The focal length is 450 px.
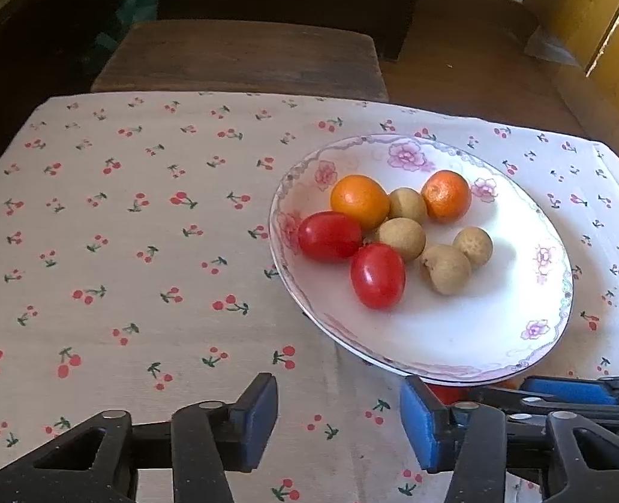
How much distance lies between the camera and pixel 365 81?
1.343 feet

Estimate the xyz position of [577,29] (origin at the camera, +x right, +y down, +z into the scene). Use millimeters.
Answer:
(671, -591, 903)

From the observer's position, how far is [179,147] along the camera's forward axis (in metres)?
0.321

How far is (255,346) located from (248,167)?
0.464ft

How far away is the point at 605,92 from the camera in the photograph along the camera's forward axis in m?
0.830

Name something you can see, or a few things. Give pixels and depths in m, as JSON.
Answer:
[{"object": "dark wooden stool", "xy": [242, 57], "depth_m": 0.411}, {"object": "cherry-print cloth", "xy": [104, 267], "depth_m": 0.243}, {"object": "white flowered plate", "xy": [463, 339], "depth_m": 0.237}]

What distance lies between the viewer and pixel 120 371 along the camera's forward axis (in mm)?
206

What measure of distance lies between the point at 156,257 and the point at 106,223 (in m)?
0.046

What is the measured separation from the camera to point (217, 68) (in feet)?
1.295

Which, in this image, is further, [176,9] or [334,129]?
[176,9]

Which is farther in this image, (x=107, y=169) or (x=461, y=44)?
(x=461, y=44)

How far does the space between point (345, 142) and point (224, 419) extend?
8.89 inches

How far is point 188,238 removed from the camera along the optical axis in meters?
0.266

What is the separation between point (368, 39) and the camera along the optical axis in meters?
0.473

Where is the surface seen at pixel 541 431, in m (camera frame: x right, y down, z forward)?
(0.053, 0.041, 0.087)

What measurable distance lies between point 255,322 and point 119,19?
0.687 m

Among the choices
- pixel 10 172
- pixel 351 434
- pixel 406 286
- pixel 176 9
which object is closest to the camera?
pixel 351 434

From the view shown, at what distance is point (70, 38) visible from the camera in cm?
47.7
